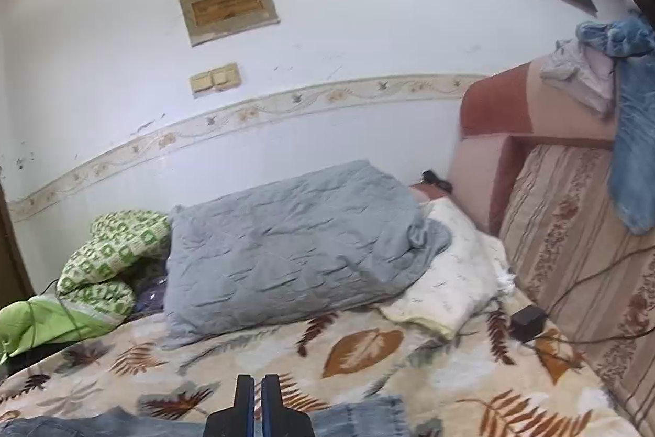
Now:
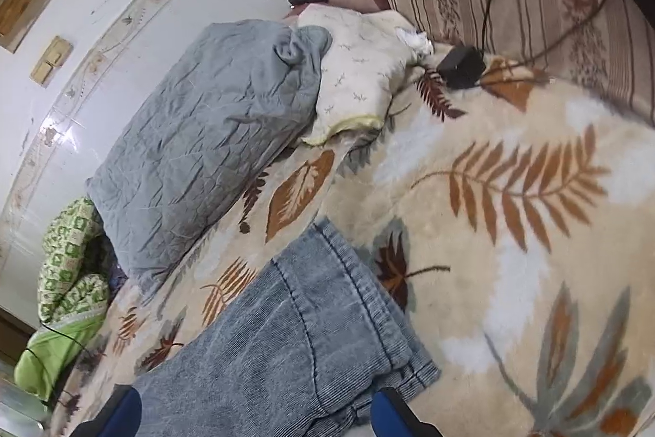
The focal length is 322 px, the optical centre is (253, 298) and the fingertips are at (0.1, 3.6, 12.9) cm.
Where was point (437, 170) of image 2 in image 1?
[479, 399]
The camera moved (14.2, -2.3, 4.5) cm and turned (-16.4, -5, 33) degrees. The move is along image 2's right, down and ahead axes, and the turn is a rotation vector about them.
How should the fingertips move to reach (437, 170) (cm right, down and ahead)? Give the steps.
Same point in image 1: (479, 399)
Lens distortion: too large to triangulate
Depth ~ 25.1 cm
Right of the camera ~ 17.4 cm
Down from the camera ~ -12.0 cm
Offset = (right, down, depth) - fingertips = (17.4, -12.0, 25.1) - (0.1, 3.6, 12.9) = (17.3, -15.6, 12.2) cm
Between the fingers? no
